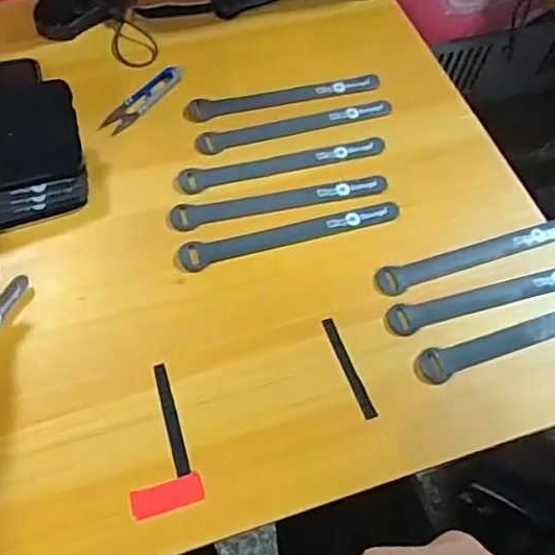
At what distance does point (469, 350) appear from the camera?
0.51m

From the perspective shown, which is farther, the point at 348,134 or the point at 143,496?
the point at 348,134

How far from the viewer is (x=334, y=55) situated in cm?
65.3

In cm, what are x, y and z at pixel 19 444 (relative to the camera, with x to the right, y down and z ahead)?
(-18.6, 11.9, 44.2)

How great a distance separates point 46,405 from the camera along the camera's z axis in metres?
0.46

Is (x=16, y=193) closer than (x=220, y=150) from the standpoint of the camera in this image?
Yes

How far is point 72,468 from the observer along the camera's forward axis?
43.9 centimetres

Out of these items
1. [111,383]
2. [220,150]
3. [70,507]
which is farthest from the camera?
[220,150]

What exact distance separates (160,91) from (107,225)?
16.3 centimetres

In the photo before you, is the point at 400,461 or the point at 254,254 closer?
the point at 400,461

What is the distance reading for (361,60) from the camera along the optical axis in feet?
2.13

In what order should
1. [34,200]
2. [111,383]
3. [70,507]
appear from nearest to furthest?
1. [70,507]
2. [111,383]
3. [34,200]

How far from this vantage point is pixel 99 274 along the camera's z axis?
516 mm

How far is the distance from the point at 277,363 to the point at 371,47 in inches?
14.13

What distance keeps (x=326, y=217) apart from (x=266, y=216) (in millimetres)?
54

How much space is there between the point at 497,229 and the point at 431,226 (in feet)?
0.18

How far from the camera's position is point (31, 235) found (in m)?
0.52

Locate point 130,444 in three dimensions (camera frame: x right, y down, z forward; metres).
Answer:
(-0.107, 0.120, 0.452)

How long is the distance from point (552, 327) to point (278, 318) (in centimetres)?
22.7

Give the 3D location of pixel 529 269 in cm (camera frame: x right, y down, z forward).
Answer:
(21.4, -0.8, 55.2)

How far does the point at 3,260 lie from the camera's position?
0.51 metres

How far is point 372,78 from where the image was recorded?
0.64 metres

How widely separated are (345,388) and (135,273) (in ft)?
0.64
